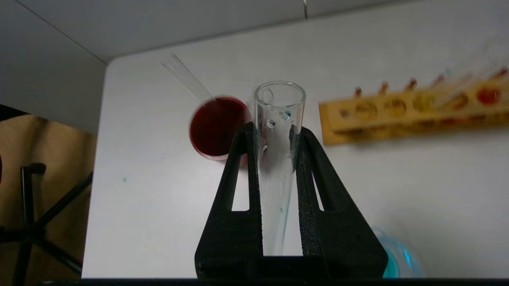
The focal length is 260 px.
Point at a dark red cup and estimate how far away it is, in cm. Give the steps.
Pixel: (220, 117)
Edge pixels: (199, 153), (234, 97)
Size in the image = √((234 − 199)² + (153 − 97)²) = 66 px
Actual size ≈ 8.3 cm
Distance = focal length × actual size ÷ size in the image = 260 × 8.3 ÷ 66 = 32.7 cm
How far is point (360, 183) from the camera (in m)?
0.351
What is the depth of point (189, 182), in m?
0.405
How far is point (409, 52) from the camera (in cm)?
38.0
